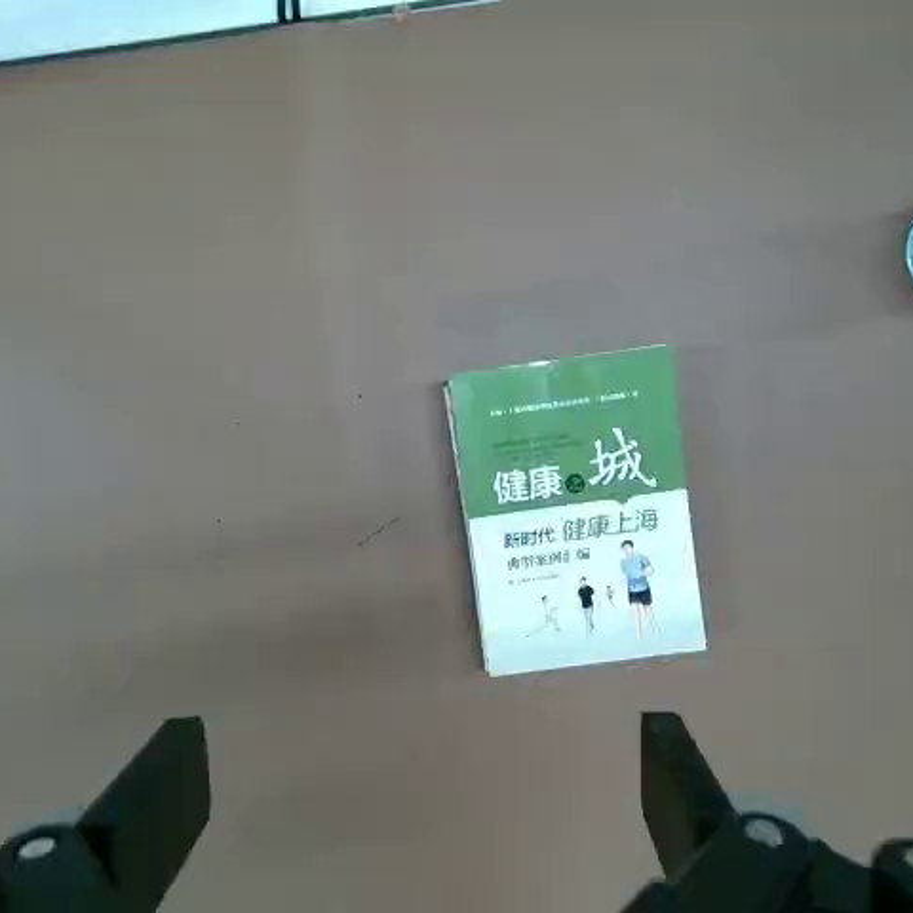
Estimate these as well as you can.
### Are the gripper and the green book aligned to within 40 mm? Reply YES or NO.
NO

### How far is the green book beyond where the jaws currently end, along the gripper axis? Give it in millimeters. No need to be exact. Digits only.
418

